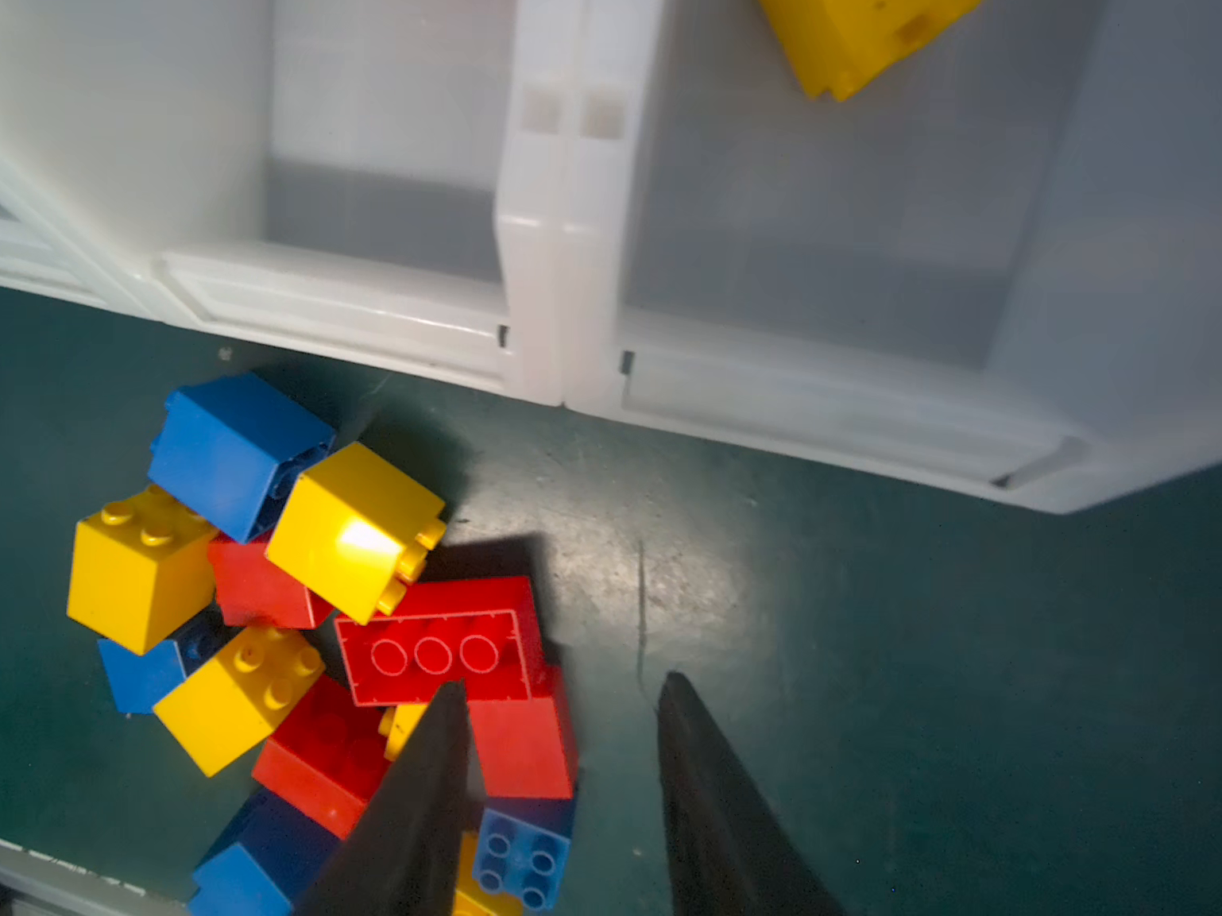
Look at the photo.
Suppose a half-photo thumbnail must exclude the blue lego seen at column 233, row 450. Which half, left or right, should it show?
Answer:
right
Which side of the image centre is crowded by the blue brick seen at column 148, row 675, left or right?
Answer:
left
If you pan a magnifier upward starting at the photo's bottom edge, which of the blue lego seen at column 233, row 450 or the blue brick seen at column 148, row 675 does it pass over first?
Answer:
the blue brick
